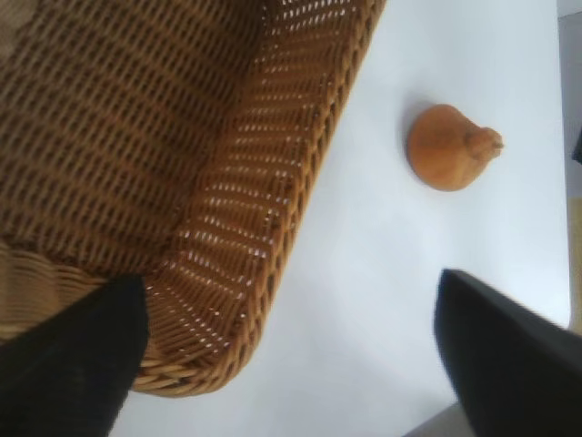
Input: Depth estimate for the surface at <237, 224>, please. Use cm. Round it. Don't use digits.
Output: twenty-seven centimetres
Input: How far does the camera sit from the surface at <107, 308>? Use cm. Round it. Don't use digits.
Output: ten centimetres
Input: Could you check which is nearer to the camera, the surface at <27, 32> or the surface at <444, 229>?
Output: the surface at <27, 32>
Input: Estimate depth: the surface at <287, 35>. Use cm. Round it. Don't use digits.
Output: thirty-two centimetres
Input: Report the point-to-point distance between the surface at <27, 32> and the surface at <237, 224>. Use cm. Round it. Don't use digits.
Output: fifteen centimetres
